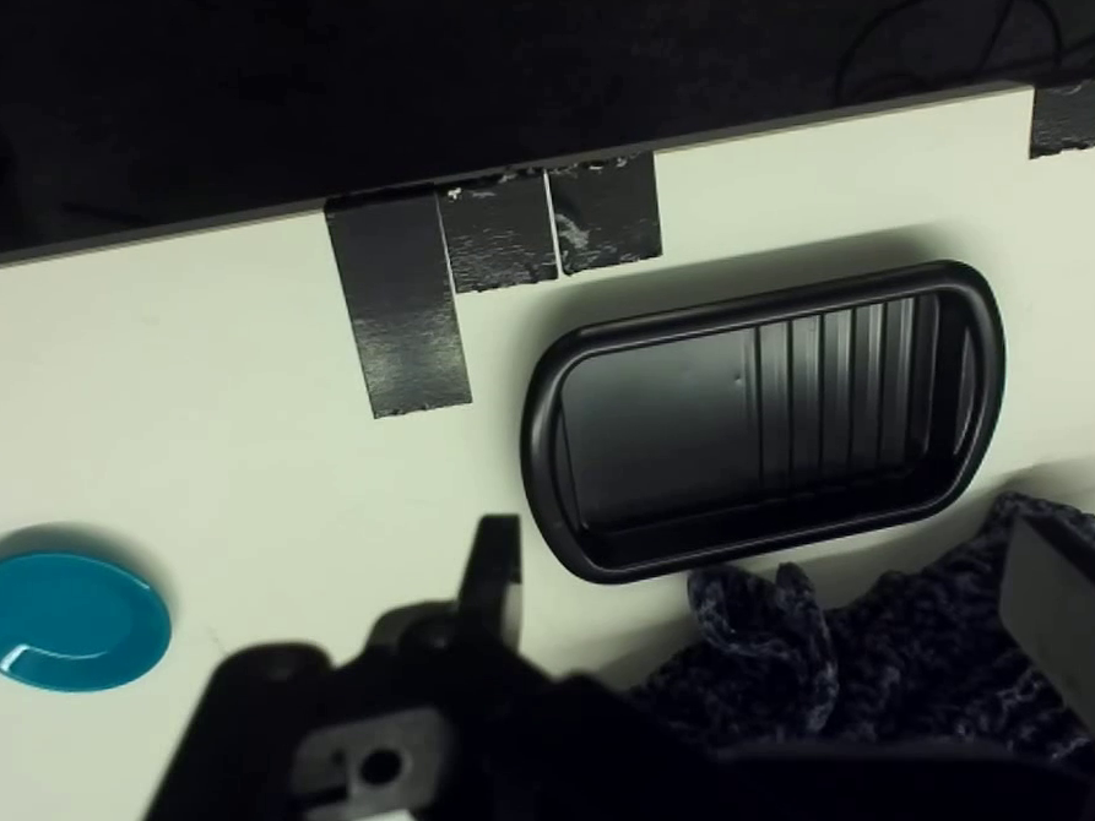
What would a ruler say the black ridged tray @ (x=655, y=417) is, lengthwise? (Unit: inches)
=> 10.2
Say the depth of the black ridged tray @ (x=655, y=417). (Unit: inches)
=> 18.7
